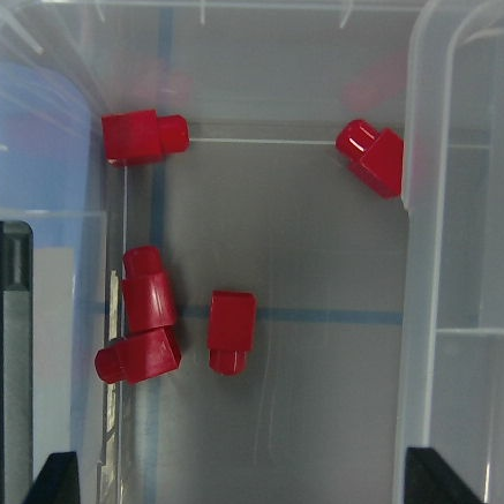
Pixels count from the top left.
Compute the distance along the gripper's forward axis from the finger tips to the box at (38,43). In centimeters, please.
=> 10.6
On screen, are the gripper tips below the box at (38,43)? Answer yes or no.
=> yes
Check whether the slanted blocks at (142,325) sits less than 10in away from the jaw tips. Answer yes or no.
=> yes
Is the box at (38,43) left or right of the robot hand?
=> left
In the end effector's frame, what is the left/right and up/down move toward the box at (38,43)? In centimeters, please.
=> left 8.7; up 15.2
